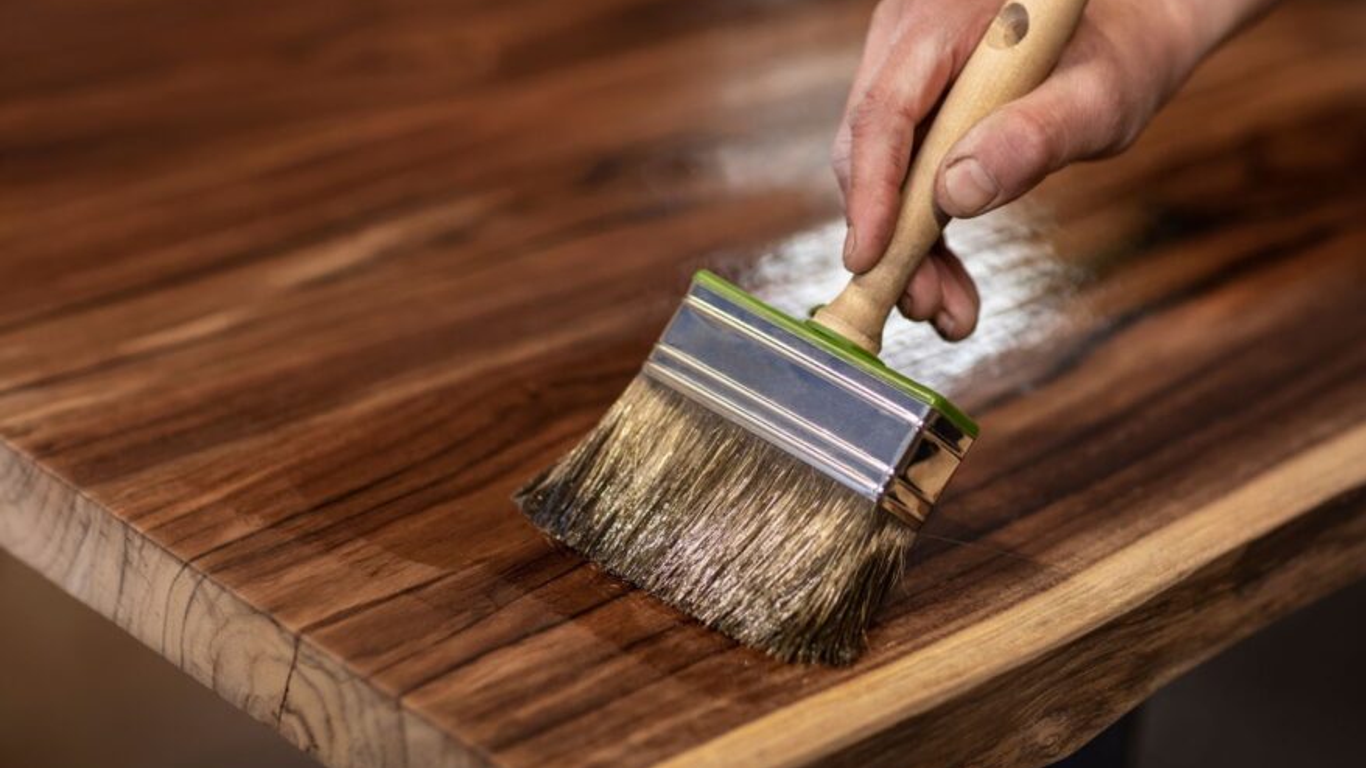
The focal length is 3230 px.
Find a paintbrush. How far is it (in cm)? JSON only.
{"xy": [794, 415], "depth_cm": 100.2}
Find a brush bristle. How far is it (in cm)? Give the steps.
Position in the image: (724, 526)
Endpoints: (568, 456), (882, 597)
Apparent span = √((882 - 568)² + (597 - 456)²) = 344 px
Actual span ≈ 10.7 cm
Depth = focal length · actual span / apparent span = 3230 · 10.7 / 344 = 100.5 cm
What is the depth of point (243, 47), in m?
1.34
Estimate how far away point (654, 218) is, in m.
1.23
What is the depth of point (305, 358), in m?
1.11
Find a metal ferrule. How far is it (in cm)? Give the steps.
Position in the image: (808, 401)
Endpoints: (668, 327), (948, 478)
Apparent span = √((948 - 668)² + (478 - 327)²) = 318 px
Actual span ≈ 9.9 cm
Depth = focal length · actual span / apparent span = 3230 · 9.9 / 318 = 100.6 cm
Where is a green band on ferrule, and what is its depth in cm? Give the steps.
Position in the image: (842, 350)
Endpoints: (699, 271), (979, 426)
Apparent span = √((979 - 699)² + (426 - 271)²) = 320 px
Actual span ≈ 10.0 cm
Depth = focal length · actual span / apparent span = 3230 · 10.0 / 320 = 100.9 cm
